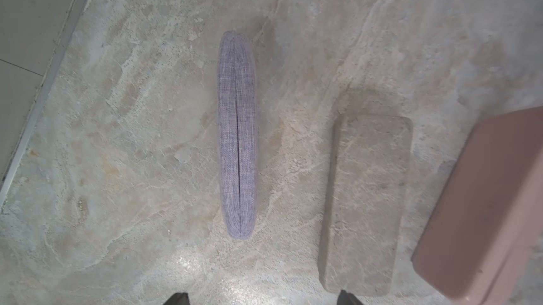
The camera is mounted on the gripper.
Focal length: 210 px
Using the gripper's own axes, the move from the fingertips to the pink case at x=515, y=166 is 196 mm right, 24 mm up and 90 mm forward.
